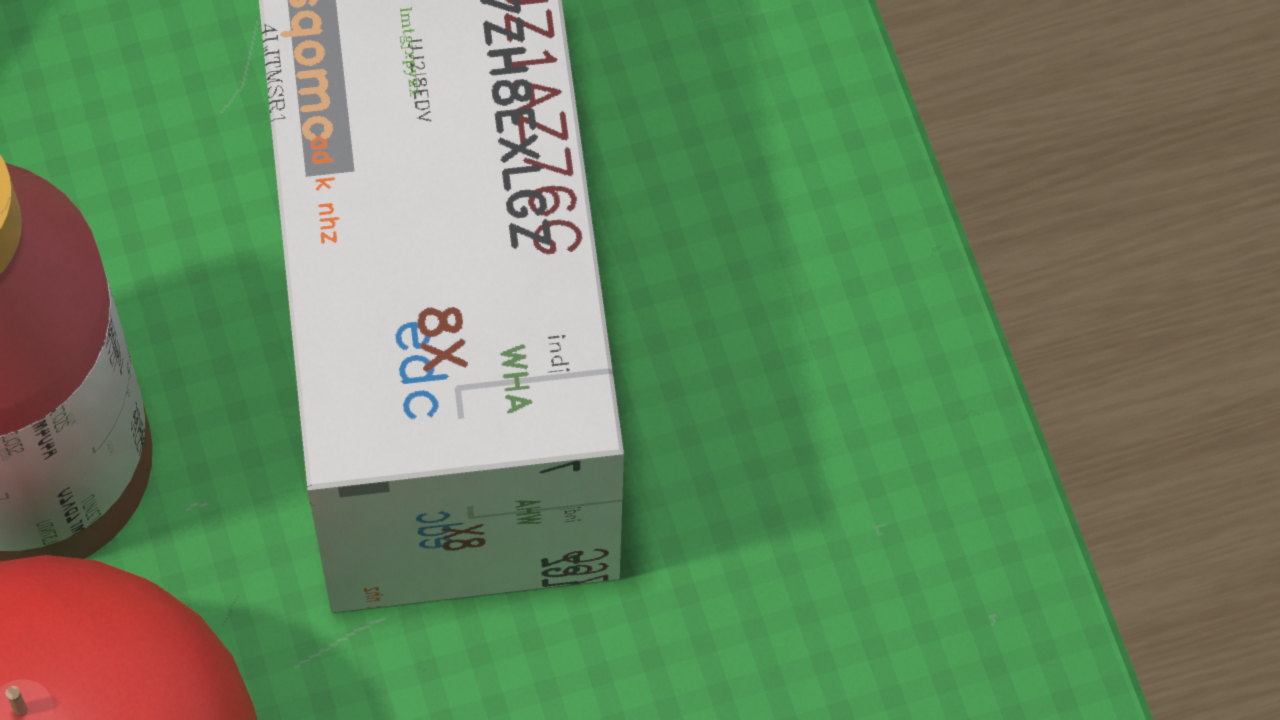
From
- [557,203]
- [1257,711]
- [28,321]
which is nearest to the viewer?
[28,321]

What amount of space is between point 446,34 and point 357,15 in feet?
0.059

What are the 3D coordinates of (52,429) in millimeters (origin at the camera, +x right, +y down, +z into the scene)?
(-111, 13, 671)

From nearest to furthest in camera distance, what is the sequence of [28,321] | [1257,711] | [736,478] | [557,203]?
[28,321] < [557,203] < [736,478] < [1257,711]

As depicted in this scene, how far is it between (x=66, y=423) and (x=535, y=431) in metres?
0.089

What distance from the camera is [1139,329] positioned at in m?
1.721

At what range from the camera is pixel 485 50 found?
2.298 feet

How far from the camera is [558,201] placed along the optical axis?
68.8 centimetres

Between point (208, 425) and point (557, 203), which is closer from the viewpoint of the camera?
point (557, 203)

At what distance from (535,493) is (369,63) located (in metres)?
0.092

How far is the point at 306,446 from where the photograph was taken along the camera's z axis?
66.7 centimetres

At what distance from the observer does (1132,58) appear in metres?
1.779

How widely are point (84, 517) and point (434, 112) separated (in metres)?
0.109

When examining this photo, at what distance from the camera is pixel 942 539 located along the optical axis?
0.738 metres

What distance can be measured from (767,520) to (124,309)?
144 mm

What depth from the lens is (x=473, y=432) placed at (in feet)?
2.194

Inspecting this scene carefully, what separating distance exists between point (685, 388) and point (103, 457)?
4.96 inches

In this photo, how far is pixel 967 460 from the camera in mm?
745

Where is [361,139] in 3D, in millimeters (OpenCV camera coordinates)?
(-54, -43, 692)

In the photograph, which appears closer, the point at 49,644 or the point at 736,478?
the point at 49,644

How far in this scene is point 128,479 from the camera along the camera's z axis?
72.2 cm

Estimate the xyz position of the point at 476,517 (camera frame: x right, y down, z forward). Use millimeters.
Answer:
(-32, 30, 689)

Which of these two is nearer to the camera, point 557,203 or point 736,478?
point 557,203
